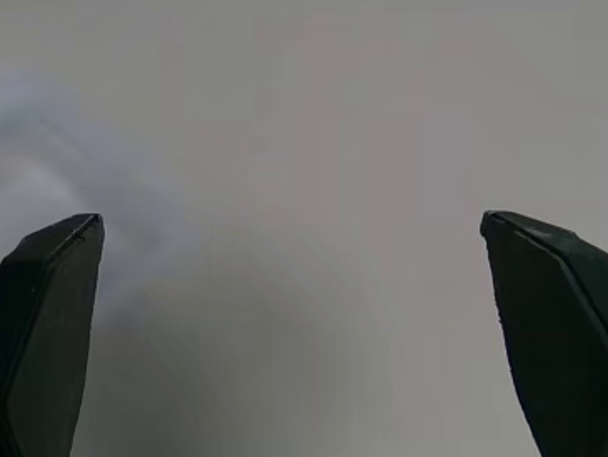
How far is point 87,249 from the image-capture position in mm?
114

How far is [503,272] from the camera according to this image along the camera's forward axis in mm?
118

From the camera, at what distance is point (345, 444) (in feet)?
0.80

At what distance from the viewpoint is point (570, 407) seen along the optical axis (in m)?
0.10

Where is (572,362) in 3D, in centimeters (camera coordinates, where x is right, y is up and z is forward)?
(3.7, -1.8, 9.5)

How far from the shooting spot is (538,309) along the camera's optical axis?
106 mm

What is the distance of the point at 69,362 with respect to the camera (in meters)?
0.10

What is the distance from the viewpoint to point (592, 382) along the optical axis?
9.0 centimetres

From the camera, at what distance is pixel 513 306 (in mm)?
114

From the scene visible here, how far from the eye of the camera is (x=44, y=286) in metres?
0.09
